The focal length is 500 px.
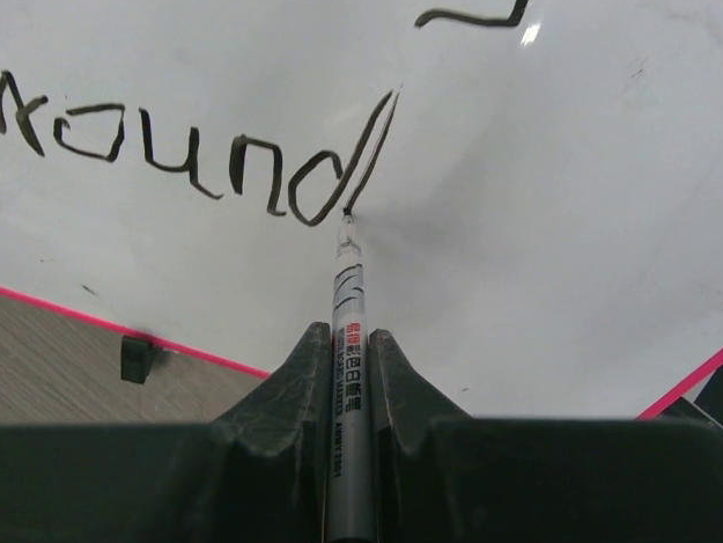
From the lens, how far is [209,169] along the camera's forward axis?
196mm

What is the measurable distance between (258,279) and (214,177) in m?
0.053

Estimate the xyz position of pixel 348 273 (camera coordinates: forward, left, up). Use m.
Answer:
(0.160, 0.004, -0.001)

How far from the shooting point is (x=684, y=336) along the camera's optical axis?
0.206 m

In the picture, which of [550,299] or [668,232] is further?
[550,299]

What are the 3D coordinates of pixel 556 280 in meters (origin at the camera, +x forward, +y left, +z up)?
(0.199, -0.078, -0.004)

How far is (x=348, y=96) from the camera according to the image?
0.546 feet

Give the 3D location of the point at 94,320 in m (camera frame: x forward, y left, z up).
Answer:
(0.278, 0.149, -0.027)

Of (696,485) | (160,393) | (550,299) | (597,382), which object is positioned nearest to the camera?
(696,485)

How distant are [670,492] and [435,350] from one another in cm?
21.0

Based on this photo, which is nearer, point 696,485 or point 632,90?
point 696,485

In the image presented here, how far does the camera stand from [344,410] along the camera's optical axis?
0.108m

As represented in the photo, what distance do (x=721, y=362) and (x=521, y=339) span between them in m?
0.084

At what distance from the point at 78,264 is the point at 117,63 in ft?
0.383

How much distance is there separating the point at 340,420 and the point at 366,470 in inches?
0.52

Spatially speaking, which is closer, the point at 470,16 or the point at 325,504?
the point at 325,504

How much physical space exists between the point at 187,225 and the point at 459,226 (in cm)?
11.6

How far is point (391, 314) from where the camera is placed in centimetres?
22.9

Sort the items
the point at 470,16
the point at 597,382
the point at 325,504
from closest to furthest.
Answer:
the point at 325,504
the point at 470,16
the point at 597,382

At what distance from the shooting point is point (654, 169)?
0.535 ft

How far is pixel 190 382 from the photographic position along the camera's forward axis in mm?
307

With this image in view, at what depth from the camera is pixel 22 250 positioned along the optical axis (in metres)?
0.250

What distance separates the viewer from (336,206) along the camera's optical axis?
19.6 centimetres
